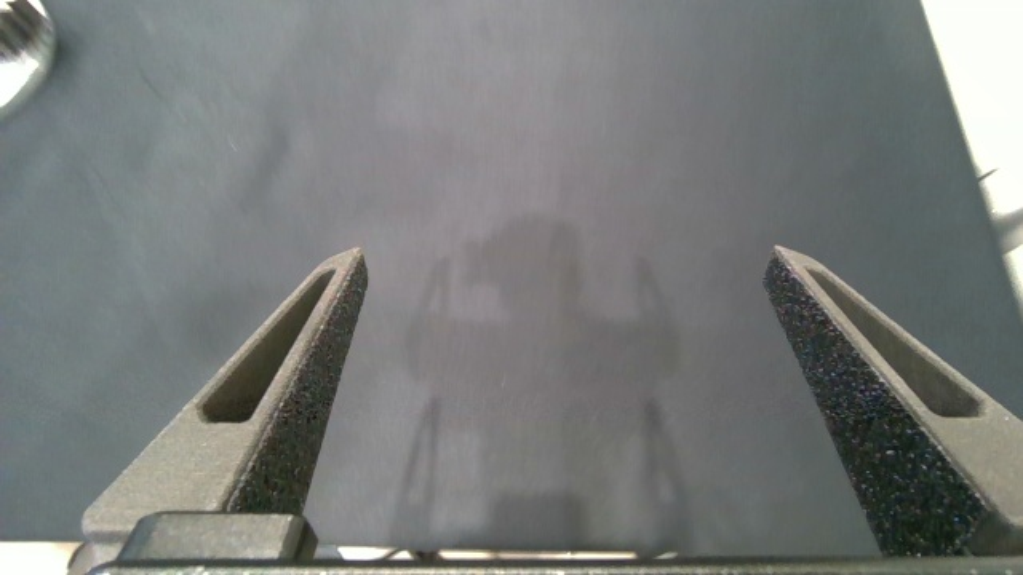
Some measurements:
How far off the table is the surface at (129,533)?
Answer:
18.0 centimetres
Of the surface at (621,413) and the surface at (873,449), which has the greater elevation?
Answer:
The surface at (873,449)
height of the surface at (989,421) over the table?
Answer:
17.5 centimetres
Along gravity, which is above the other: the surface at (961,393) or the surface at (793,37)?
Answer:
The surface at (961,393)
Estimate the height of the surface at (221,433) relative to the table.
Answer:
17.2 centimetres
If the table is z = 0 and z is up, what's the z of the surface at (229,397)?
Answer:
16.5 centimetres
